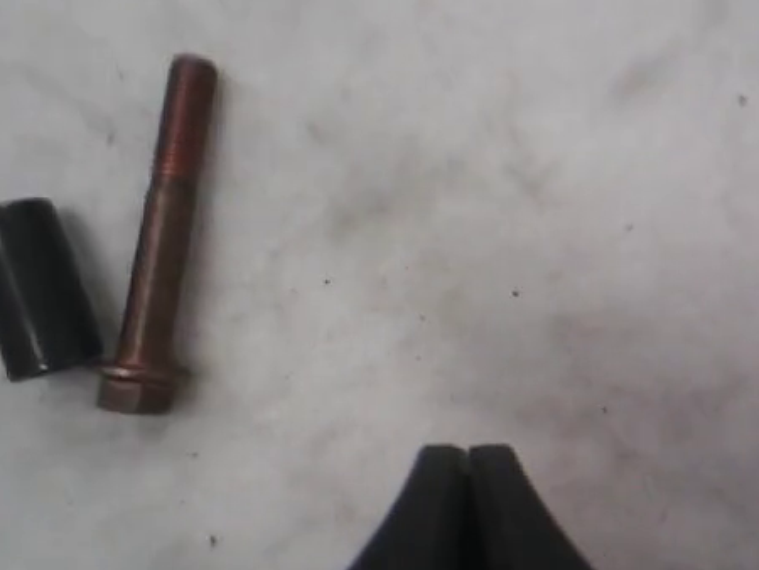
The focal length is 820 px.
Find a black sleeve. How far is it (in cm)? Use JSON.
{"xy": [29, 289], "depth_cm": 16.4}
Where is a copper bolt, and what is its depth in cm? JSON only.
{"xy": [157, 231], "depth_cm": 17.1}
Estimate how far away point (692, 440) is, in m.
0.184
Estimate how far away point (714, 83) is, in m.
0.185
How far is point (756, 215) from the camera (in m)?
0.185
